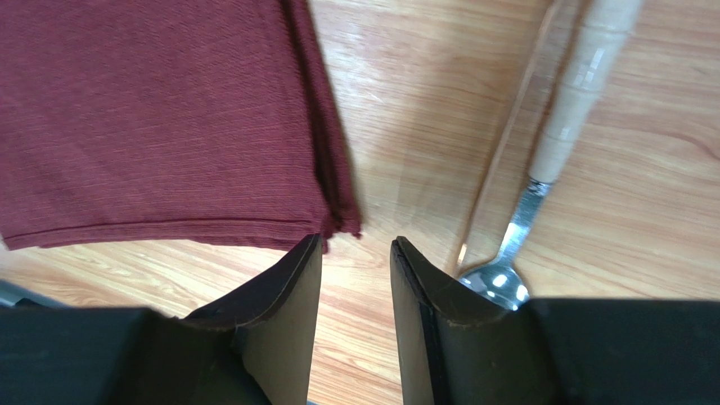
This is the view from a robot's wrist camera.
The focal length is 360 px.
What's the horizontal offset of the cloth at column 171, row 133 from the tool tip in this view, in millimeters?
left by 85
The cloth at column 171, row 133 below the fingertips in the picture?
no
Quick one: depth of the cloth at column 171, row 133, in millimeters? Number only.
167
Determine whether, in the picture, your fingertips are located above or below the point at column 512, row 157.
below
